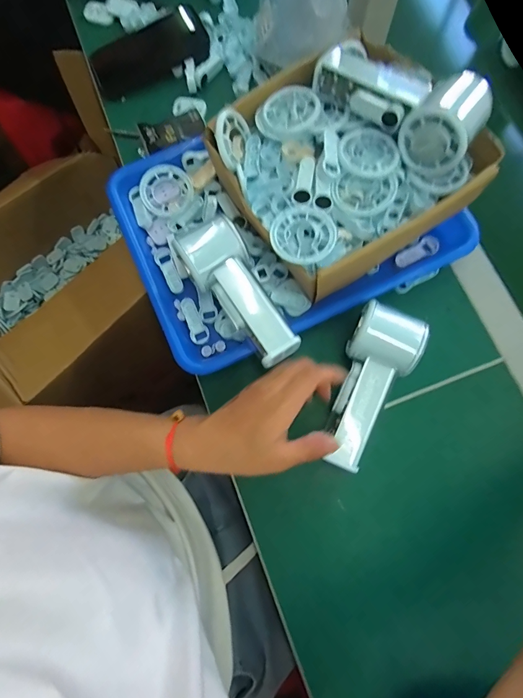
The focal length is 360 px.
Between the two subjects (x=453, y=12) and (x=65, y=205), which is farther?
(x=65, y=205)

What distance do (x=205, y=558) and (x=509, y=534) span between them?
1.039 ft

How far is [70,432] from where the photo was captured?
0.972 ft

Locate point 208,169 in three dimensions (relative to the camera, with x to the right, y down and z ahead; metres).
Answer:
(-0.060, -0.203, 0.403)

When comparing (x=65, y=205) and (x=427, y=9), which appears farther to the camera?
(x=65, y=205)

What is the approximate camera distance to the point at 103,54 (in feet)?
1.505

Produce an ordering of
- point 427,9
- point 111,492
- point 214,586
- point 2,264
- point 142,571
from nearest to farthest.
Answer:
point 142,571, point 111,492, point 214,586, point 427,9, point 2,264

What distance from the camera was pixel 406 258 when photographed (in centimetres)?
37.5

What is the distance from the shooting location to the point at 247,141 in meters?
0.350

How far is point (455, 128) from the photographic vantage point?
0.935 feet

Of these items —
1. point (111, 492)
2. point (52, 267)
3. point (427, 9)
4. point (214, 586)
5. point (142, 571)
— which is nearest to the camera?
point (142, 571)

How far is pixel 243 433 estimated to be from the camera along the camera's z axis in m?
0.284

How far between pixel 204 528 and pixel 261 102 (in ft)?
1.472

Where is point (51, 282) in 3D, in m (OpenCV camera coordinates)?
(-0.472, -0.149, 0.797)

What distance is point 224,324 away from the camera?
371 millimetres

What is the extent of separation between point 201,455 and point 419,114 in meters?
0.331

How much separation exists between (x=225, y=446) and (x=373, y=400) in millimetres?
139

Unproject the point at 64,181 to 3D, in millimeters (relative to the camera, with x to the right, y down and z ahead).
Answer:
(-384, -326, 692)

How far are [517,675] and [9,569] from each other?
302mm

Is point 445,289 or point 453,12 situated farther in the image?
point 453,12

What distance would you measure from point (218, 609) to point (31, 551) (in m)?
0.219

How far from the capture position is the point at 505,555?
35.7 cm

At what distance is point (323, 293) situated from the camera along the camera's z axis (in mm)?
349
